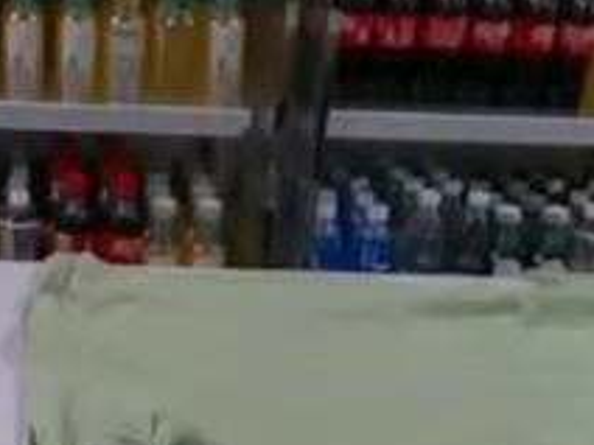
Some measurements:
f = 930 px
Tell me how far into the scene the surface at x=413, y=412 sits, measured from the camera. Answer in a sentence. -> The estimated depth of the surface at x=413, y=412 from the camera is 43 centimetres.
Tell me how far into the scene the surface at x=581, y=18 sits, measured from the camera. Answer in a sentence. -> The estimated depth of the surface at x=581, y=18 from the camera is 152 centimetres.
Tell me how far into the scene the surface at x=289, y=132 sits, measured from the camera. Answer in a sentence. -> The estimated depth of the surface at x=289, y=132 from the camera is 133 centimetres.
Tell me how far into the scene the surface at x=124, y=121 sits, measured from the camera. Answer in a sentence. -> The estimated depth of the surface at x=124, y=121 from the camera is 133 centimetres.
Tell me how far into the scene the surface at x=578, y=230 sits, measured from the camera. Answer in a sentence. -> The estimated depth of the surface at x=578, y=230 from the camera is 158 centimetres.
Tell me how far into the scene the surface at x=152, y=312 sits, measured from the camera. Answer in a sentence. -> The estimated depth of the surface at x=152, y=312 from the camera is 49 centimetres.
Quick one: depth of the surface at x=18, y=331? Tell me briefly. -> The camera depth at the surface at x=18, y=331 is 46 centimetres.
